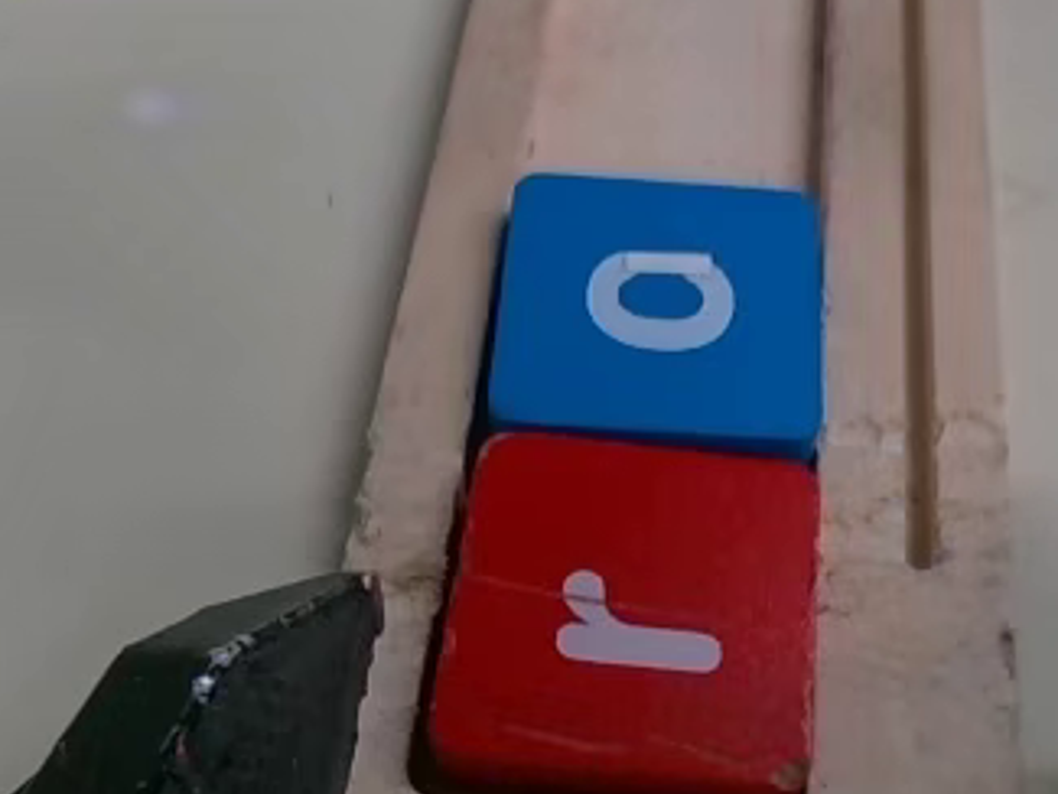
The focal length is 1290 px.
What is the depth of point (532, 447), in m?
0.115
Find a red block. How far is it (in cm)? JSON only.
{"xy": [626, 629], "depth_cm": 10.7}
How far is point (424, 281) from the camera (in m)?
0.132
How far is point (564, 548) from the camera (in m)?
0.110
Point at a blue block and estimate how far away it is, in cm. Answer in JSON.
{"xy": [655, 314], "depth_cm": 12.2}
